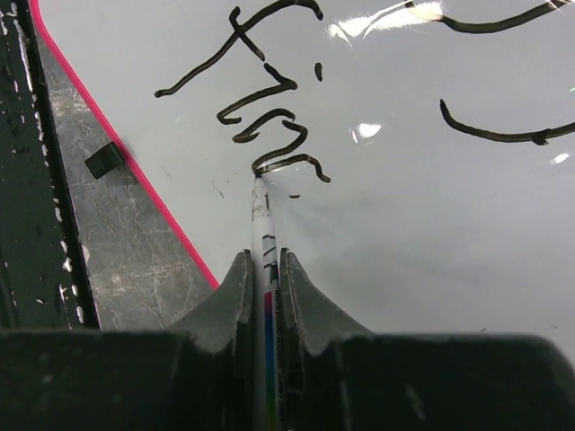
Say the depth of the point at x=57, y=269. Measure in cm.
24.5

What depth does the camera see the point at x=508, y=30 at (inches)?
5.0

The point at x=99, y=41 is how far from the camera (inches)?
7.8

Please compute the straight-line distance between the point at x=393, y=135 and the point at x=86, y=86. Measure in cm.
17.1

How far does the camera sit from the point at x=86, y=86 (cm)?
21.5

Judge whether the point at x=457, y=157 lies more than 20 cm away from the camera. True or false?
false

